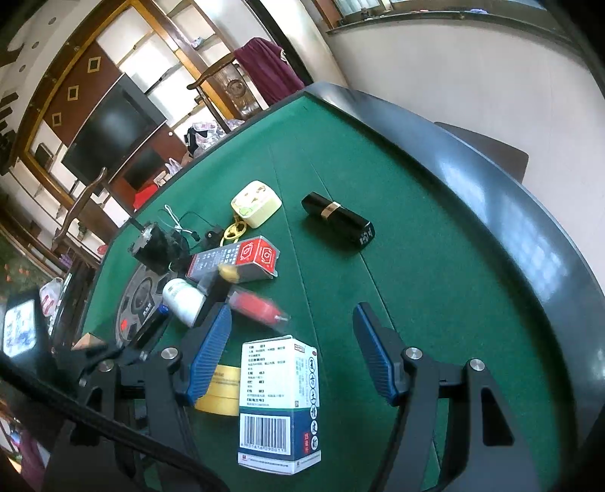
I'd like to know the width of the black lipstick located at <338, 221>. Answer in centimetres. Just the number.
1.9
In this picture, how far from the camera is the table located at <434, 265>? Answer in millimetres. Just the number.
128
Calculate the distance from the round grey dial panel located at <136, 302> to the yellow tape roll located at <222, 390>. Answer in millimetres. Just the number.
270
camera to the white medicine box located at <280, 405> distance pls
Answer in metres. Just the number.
0.096
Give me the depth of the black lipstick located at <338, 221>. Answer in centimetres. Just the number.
17.5
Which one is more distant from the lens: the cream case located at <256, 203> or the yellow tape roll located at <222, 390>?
cream case
